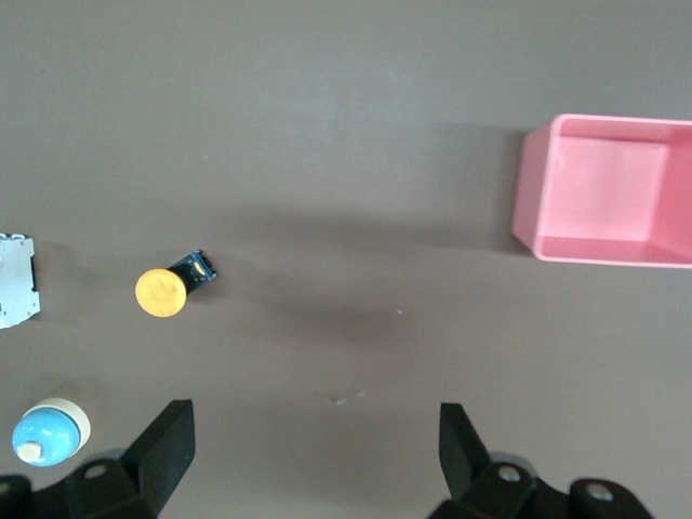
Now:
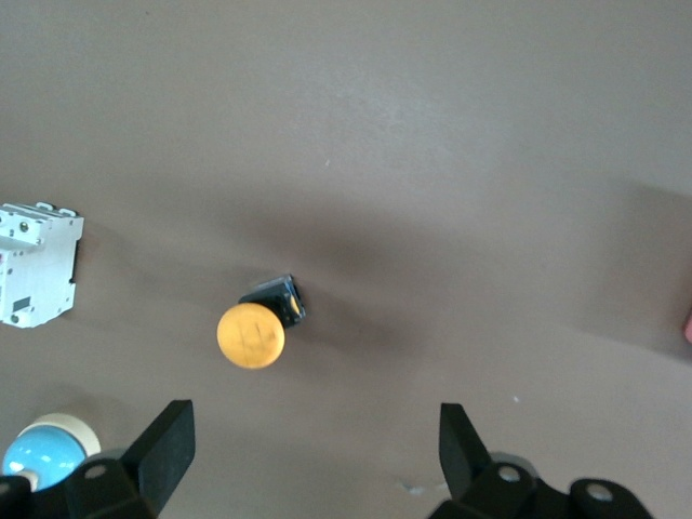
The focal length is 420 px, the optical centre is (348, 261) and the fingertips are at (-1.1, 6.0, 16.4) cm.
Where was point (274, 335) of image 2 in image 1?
[176, 288]
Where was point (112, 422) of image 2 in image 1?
[93, 397]
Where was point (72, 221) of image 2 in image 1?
[23, 241]
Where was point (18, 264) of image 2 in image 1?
out of view
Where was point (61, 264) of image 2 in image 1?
[21, 276]
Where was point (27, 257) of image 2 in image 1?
out of view
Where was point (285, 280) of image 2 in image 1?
[192, 252]
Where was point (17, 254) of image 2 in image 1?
out of view
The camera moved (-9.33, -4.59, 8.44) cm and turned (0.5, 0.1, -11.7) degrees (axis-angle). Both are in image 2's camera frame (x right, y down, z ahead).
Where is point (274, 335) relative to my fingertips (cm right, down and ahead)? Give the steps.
Same point in image 1: (176, 288)
Lens distortion: small
With the camera's turn undone = (176, 288) rotated by (-0.5, -0.1, 11.7) degrees = (173, 256)
Shift in x = 173 − 274 = -101 px
Pixels from centre = 173 − 348 = -175 px
Depth = (focal length × move right − pixels from centre × move ahead) ÷ shift = (420 × (-9.33) − (-175) × 8.44) ÷ (-101) = (-3918.6 − (-1477)) ÷ (-101) = -2441.6 ÷ (-101) = 24.2 cm
Right of the camera = (x − centre x) × depth ÷ focal length = (274 − 348) × 24.2 ÷ 420 = -4.3 cm
Down from the camera = (y − centre y) × depth ÷ focal length = (335 − 261) × 24.2 ÷ 420 = 4.3 cm
From the fingertips = (right, down, depth) − fingertips = (-4.3, 4.3, 24.2) − (-1.1, 6.0, 16.4) = (-3.2, -1.7, 7.8) cm
Would closing now pinch that exact spot? no
